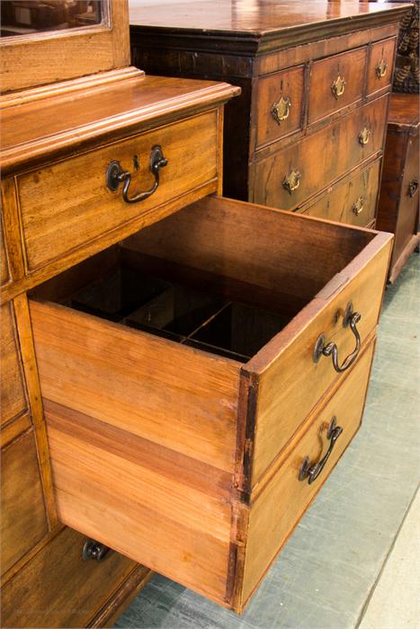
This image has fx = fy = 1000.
- i need the depth for the drawer front at (286, 478)
- Approximately 5 feet.
